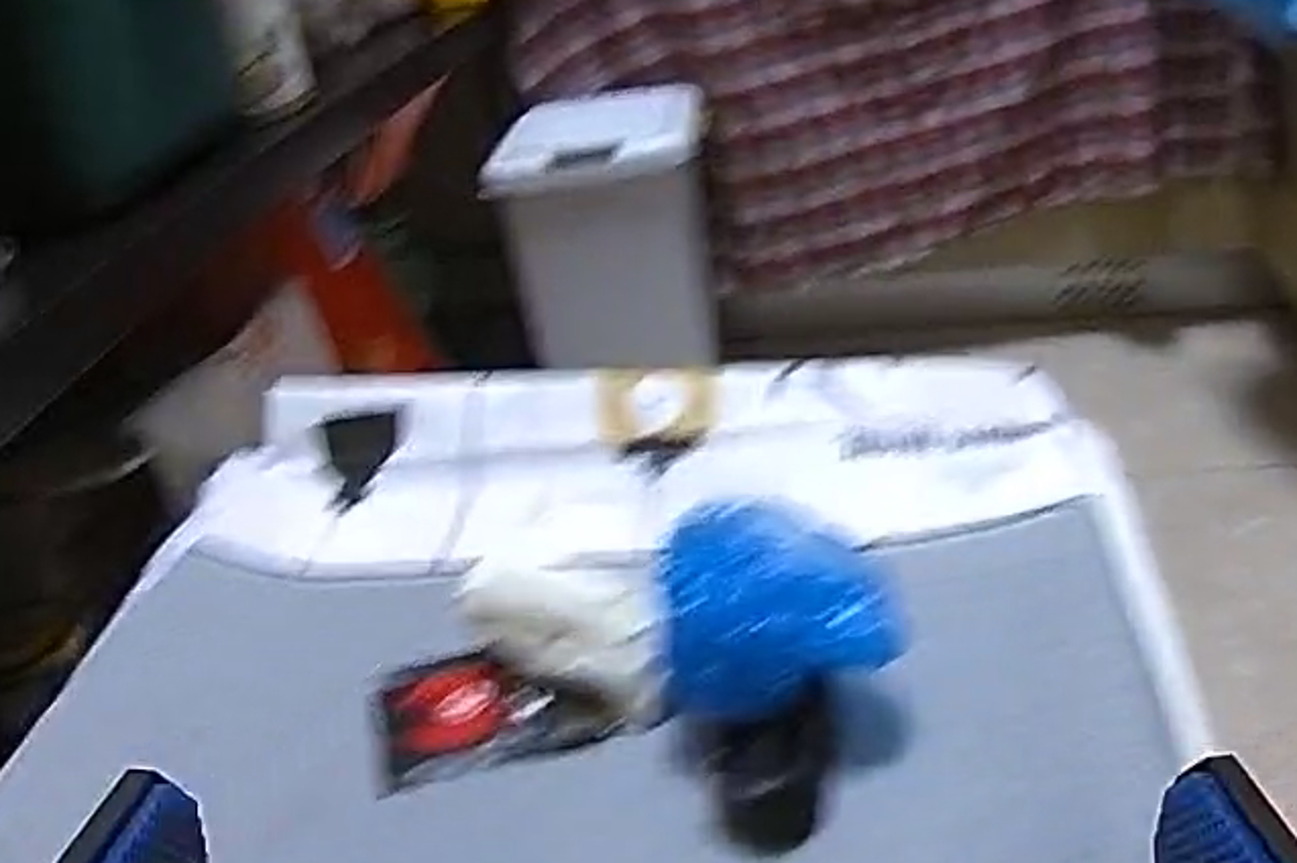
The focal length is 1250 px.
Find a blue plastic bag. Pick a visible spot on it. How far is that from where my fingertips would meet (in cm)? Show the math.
Where the fingertips would meet: at (686, 792), depth ≈ 12.9 cm
Blue plastic bag: at (772, 607), depth ≈ 41.4 cm
Forward = object depth - fingertip depth = 41.4 - 12.9 = 28.5 cm
Right of the fingertips ≈ 3.1 cm
Down from the fingertips ≈ 1.7 cm
Straight-line distance = √(forward² + right² + down²) = √(28.5² + 3.1² + 1.7²) = 28.7 cm
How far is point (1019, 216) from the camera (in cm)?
133.4
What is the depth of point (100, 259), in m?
0.589
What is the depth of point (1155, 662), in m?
0.433
